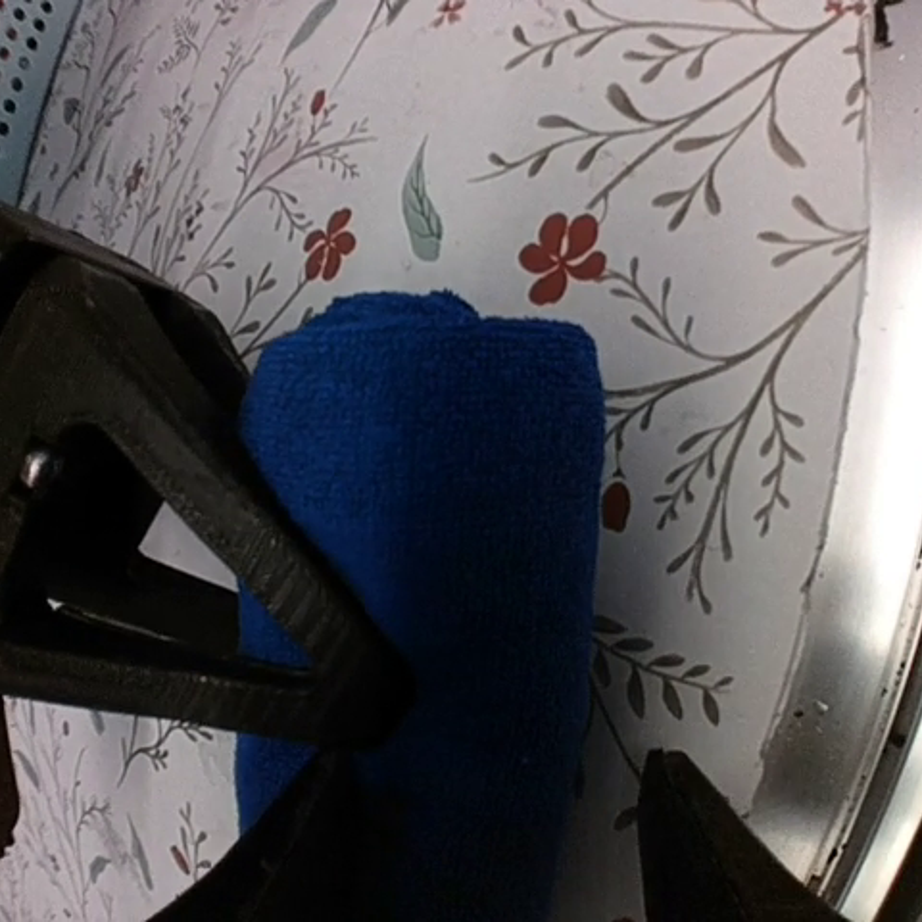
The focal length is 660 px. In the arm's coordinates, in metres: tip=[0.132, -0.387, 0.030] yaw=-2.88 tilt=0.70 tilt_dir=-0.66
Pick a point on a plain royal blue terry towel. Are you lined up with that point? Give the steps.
Plain royal blue terry towel: pixel (429, 436)
Going straight down, the gripper lands at: (499, 783)
Error right in the picture ≈ 0.003 m
Error up in the picture ≈ 0.052 m
Picture right, in the arm's axes = (cos(yaw), sin(yaw)) = (cos(-2.88), sin(-2.88)) = (-0.966, -0.259)
Picture up, in the arm's axes = (-sin(yaw), cos(yaw)) = (0.259, -0.966)
Move = error right × picture right + error up × picture up = 0.003 × (-0.966, -0.259) + 0.052 × (0.259, -0.966) = (0.011, -0.051) m
Target = tip + move = (0.132, -0.387) + (0.011, -0.051) = (0.143, -0.438) m
Distance to move = √(0.011² + (-0.051)²) = 0.052 m
Lined up (within 0.02 m)? 0.052 ≥ 0.02, so no
